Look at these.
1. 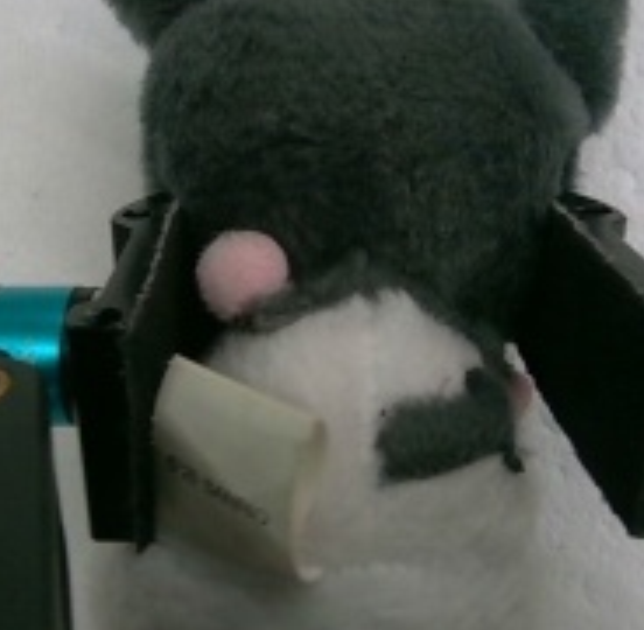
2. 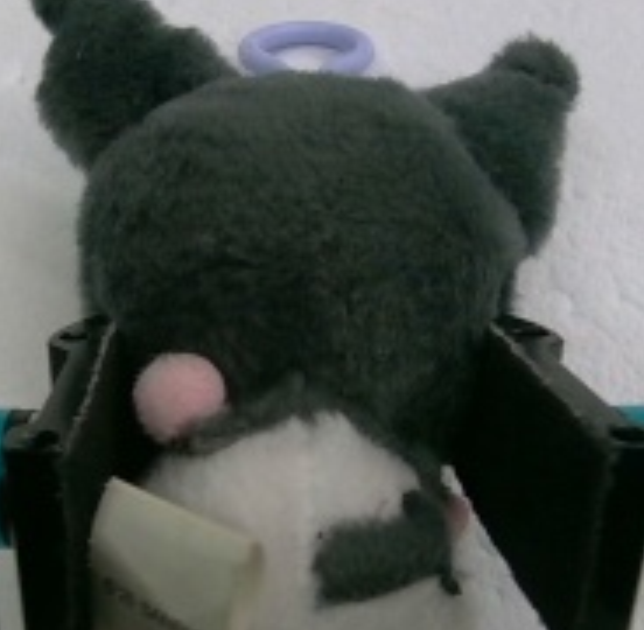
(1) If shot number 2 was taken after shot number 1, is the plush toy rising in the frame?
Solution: No
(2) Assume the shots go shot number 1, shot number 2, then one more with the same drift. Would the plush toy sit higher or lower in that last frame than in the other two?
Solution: Lower
